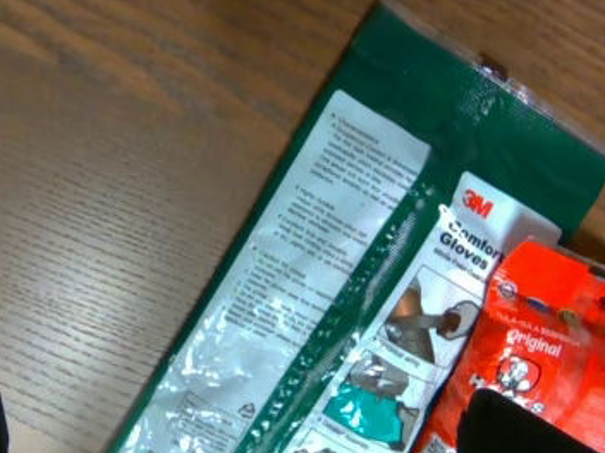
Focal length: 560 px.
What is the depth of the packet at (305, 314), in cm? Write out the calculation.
Actual size: about 12.0 cm
Endpoints: (223, 259), (431, 397)
Size in pixels = sqrt((431 - 223)^2 + (397 - 259)^2) = 250 px
Depth = focal length * actual size / size in pixels = 560 * 12.0 / 250 = 26.9 cm
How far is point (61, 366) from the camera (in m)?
0.276
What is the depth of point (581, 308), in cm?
25.5
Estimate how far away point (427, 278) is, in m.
0.255
